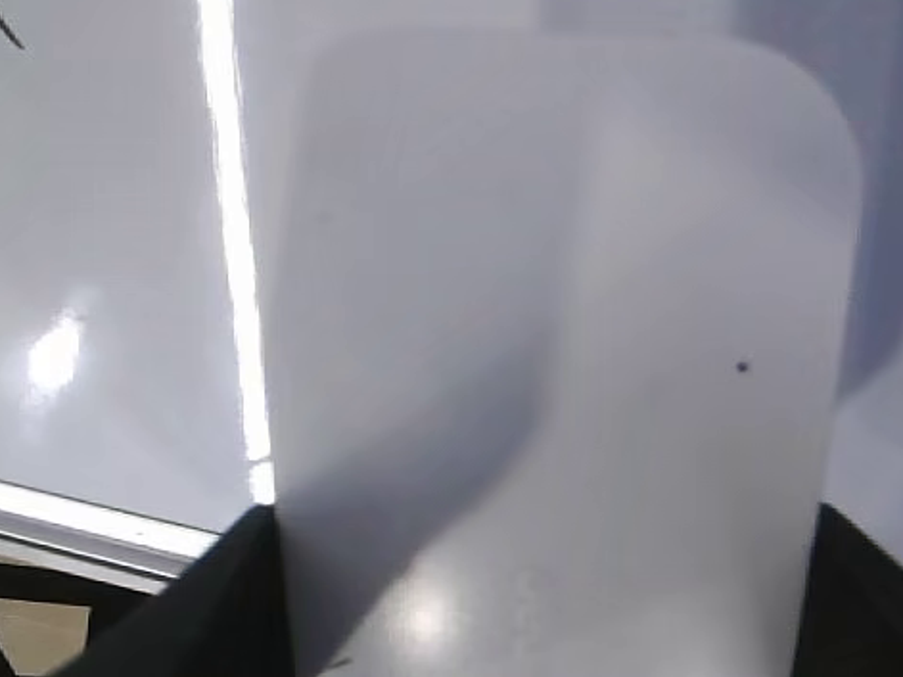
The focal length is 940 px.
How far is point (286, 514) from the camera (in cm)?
11.1
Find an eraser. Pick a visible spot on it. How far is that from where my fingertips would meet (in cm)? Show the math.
Where the fingertips would meet: at (536, 559), depth ≈ 12.1 cm
Eraser: at (558, 417), depth ≈ 10.5 cm
Forward = object depth - fingertip depth = 10.5 - 12.1 = -1.6 cm
Right of the fingertips ≈ 0.3 cm
Down from the fingertips ≈ -1.9 cm
Distance = √(forward² + right² + down²) = √((-1.6)² + 0.3² + (-1.9)²) = 2.5 cm
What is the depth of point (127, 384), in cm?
24.3
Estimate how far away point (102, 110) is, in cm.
20.8
